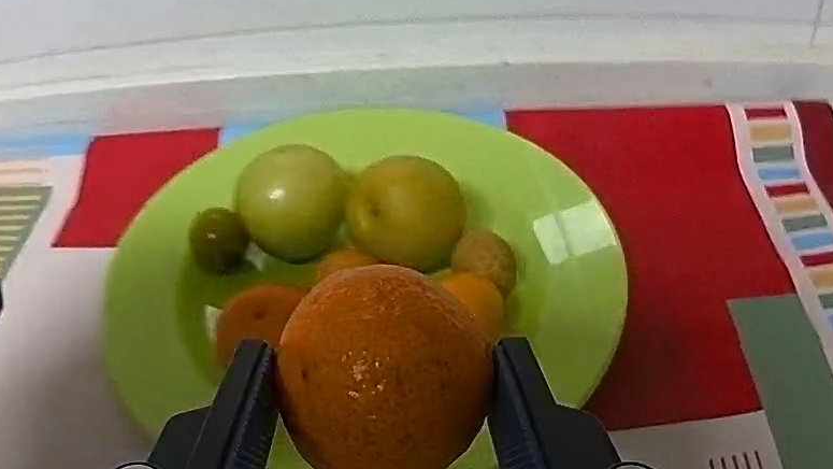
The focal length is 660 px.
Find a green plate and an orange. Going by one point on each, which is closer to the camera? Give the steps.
Green plate: pixel (572, 298), depth ≈ 24.8 cm
Orange: pixel (381, 356), depth ≈ 10.0 cm
Compare the depths: 10.0 < 24.8
Closer: orange
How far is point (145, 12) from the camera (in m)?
0.348
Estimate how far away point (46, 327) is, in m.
0.274
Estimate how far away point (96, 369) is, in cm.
25.6
